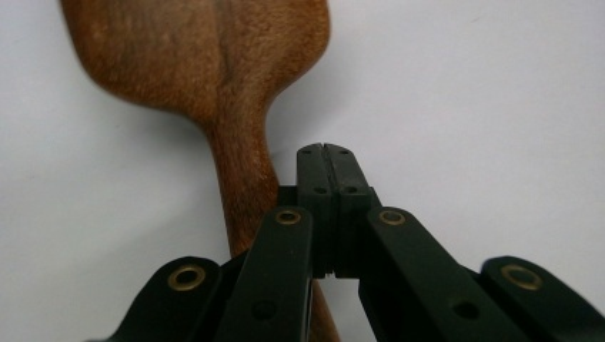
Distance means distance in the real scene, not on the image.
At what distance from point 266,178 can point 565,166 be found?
0.136 meters

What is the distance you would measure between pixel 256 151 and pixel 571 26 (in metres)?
0.178

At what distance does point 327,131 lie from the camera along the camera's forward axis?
12.7cm

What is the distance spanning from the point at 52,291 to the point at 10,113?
6.7 centimetres

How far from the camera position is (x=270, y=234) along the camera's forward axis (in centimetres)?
6.6

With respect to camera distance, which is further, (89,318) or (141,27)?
(89,318)

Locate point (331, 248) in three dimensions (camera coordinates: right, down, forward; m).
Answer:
(0.008, 0.020, 0.081)

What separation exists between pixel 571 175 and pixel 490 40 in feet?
0.237

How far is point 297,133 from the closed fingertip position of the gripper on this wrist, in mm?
25

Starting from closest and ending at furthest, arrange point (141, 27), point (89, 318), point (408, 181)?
1. point (141, 27)
2. point (89, 318)
3. point (408, 181)

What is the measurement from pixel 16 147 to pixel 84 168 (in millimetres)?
25

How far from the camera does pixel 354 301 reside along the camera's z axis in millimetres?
112

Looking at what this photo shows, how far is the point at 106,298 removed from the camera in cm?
10.3

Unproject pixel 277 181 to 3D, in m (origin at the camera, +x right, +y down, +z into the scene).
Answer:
(-0.007, 0.003, 0.092)

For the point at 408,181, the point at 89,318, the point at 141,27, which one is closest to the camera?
the point at 141,27

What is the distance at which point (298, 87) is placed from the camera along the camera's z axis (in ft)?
0.426

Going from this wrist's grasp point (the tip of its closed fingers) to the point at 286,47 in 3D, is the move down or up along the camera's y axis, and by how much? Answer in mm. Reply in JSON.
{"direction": "up", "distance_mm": 37}

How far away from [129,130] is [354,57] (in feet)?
0.319

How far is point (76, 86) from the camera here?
11.9 cm

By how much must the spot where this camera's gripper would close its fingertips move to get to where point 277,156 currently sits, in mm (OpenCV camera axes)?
(-20, -8, 10)

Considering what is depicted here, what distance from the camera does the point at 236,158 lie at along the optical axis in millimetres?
86

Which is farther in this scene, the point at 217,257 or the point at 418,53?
the point at 418,53

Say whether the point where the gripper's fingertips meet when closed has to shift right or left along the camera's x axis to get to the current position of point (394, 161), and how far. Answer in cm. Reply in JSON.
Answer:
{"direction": "right", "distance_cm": 2.8}

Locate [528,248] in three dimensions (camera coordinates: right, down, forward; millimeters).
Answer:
(92, 32, 126)

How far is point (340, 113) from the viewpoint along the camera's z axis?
0.129m

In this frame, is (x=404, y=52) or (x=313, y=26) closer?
(x=313, y=26)

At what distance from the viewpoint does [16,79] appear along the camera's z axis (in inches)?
4.59
